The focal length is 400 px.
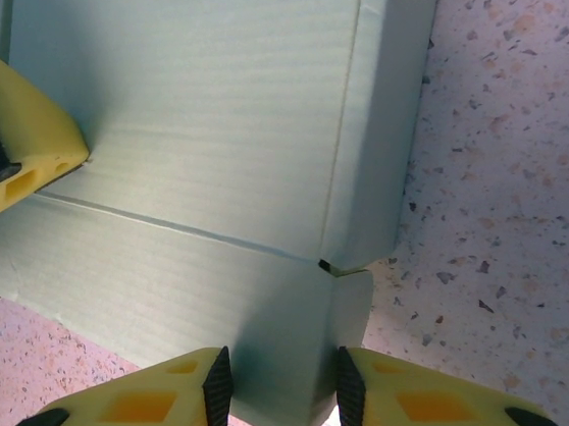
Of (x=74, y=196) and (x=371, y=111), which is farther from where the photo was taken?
(x=74, y=196)

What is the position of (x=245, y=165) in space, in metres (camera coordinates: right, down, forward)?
(-0.009, -0.011, 0.095)

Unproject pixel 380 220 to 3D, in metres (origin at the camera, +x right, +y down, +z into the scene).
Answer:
(0.024, 0.002, 0.100)

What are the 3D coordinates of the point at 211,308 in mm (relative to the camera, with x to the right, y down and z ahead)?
(-18, 24, 99)

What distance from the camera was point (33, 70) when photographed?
14.2 cm

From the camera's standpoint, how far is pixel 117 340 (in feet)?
0.379

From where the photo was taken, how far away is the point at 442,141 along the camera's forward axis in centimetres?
11.0

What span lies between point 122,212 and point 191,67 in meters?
0.046

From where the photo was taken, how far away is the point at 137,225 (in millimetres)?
112

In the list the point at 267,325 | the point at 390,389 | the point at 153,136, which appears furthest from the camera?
the point at 153,136

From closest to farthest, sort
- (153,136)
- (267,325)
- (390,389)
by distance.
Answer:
1. (390,389)
2. (267,325)
3. (153,136)

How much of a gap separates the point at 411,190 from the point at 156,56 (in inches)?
3.19

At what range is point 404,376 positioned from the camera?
0.074 m

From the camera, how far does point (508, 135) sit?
0.334 ft

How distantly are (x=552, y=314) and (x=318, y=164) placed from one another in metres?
0.068

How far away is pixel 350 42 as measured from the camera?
84mm

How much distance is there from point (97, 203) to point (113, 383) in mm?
66

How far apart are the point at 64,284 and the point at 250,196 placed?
0.077 metres

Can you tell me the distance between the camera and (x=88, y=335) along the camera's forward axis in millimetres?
122

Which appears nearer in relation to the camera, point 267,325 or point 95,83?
point 267,325

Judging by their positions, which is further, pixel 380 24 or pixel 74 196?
pixel 74 196

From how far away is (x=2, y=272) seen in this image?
0.145 m

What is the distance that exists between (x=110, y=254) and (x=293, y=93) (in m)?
0.072
